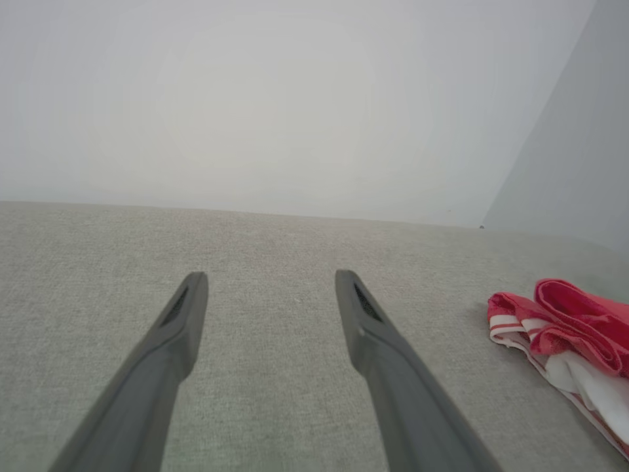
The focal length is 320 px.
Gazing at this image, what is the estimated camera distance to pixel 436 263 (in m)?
0.350

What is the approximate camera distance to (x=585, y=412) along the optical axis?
0.221 m

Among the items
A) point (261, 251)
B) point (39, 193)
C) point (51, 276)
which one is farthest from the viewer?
point (39, 193)

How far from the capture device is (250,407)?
17.2cm

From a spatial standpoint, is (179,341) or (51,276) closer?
(179,341)

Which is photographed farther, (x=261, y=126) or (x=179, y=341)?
(x=261, y=126)

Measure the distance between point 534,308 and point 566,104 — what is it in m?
0.599

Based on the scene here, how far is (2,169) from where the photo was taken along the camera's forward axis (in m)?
0.410

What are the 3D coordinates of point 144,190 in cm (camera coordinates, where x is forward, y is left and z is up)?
(49.1, 27.6, 7.5)

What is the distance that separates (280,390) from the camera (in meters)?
0.184

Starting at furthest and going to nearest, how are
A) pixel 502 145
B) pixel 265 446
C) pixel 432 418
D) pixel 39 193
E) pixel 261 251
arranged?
pixel 502 145 > pixel 39 193 > pixel 261 251 > pixel 265 446 > pixel 432 418

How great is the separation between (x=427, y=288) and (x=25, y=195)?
0.578m

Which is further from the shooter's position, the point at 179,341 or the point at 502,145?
the point at 502,145

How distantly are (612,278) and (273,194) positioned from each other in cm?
47.4

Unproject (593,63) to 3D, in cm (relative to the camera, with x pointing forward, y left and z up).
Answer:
(59.9, -50.7, 31.3)

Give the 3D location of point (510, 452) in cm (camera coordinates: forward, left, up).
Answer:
(18.8, -10.9, -12.0)

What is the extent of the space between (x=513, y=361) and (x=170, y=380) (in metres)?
0.256

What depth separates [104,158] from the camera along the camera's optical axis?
44.8cm

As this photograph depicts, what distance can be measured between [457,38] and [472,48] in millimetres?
37

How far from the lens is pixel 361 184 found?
2.002ft

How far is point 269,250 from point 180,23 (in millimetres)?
335

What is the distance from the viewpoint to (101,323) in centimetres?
19.5

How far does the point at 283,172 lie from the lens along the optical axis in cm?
55.0
